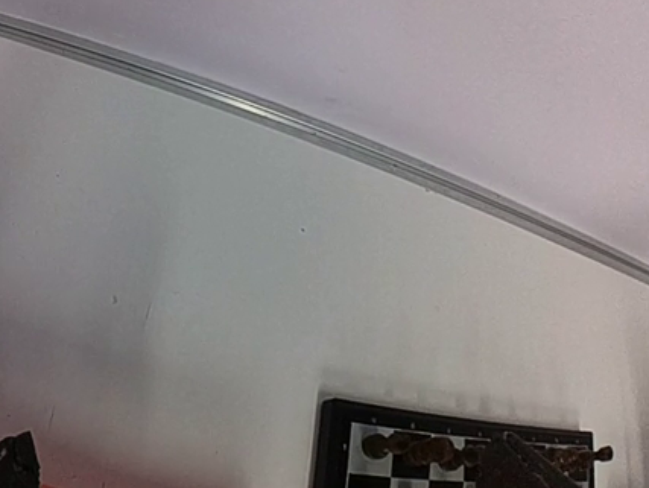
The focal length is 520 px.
Input: Could you estimate how far point (496,368) is from the camera (millimeters)? No need to be exact. Reply in plain English.
Output: Looking through the camera, point (496,368) is about 415 mm away.
Input: How far is point (0,374) from me, looking through this camera (millimeters)? No need to be exact. Reply in plain English.
Output: The scene depth at point (0,374) is 238 mm.
Input: From the camera, how far is point (622,389) (millimeters)? No need to be exact. Reply in plain English.
Output: In camera coordinates, point (622,389) has a depth of 497 mm.
